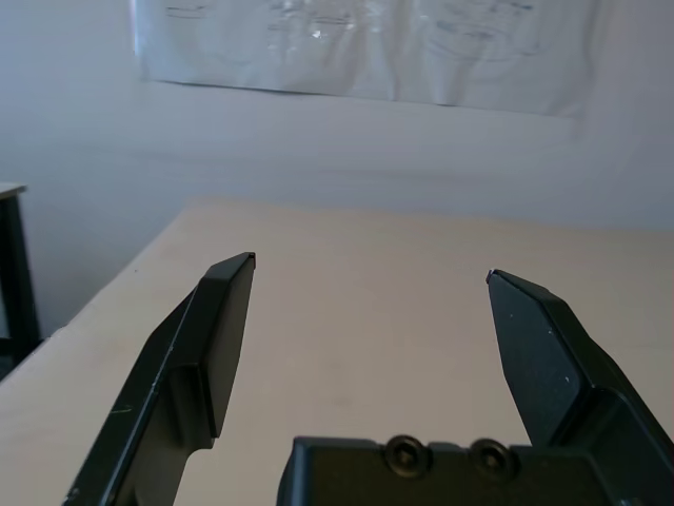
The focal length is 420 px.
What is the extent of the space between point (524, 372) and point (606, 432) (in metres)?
0.024

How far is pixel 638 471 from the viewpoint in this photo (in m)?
0.071

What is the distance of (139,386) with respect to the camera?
0.072 meters

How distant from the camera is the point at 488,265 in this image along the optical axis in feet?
2.021

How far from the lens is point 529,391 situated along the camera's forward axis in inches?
3.92

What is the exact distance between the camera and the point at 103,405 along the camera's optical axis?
0.316m

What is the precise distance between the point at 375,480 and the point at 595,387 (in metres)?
0.049

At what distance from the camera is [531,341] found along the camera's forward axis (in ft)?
0.329

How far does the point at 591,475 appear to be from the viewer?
0.189 ft

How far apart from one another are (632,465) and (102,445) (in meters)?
0.088

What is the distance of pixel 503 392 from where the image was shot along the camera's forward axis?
35.2 cm

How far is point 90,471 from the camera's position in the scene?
5.8 centimetres

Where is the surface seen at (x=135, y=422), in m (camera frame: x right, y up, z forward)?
(-0.032, -0.026, 0.065)

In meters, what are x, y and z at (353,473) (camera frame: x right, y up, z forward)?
(0.002, -0.029, 0.056)

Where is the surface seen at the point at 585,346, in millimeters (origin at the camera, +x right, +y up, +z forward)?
(52, -19, 87)
